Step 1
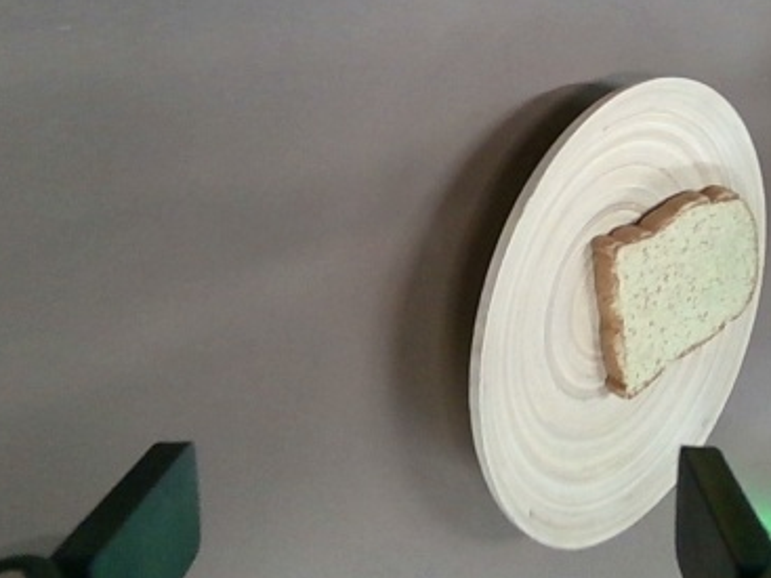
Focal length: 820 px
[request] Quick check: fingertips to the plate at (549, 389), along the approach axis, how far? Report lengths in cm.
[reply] 32.5
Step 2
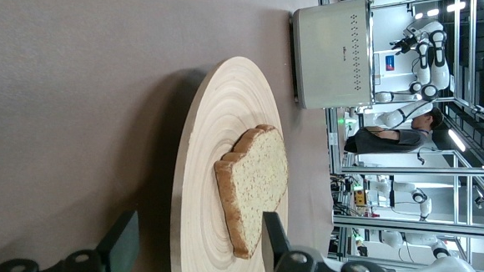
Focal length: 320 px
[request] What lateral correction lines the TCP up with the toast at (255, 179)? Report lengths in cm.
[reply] right by 5.0
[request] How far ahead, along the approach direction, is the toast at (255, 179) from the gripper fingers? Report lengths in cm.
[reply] 19.7
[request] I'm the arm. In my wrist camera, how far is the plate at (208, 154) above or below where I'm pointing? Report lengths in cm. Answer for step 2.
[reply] up by 1.5
